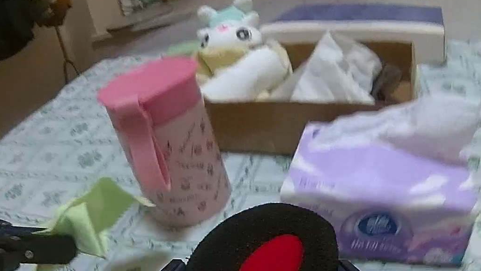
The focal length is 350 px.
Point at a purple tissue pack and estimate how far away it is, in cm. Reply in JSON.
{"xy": [392, 204], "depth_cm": 21.2}
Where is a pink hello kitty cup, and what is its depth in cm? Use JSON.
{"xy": [155, 102], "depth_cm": 25.1}
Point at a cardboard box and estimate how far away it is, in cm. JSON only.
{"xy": [272, 128], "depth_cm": 35.9}
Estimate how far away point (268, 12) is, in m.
1.032
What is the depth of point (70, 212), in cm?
19.8
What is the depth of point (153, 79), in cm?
26.9
